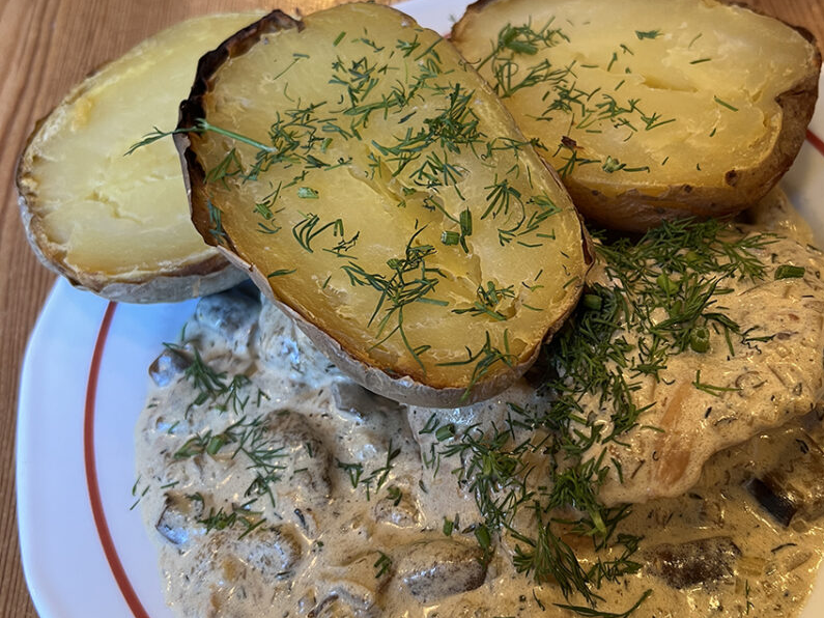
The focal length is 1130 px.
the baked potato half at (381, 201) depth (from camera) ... 10.9 inches
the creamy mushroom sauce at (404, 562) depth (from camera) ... 11.1 inches
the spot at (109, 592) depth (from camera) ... 11.4 inches
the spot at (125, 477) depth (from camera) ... 12.3 inches
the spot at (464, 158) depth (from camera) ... 11.0 inches
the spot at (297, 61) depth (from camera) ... 11.8 inches
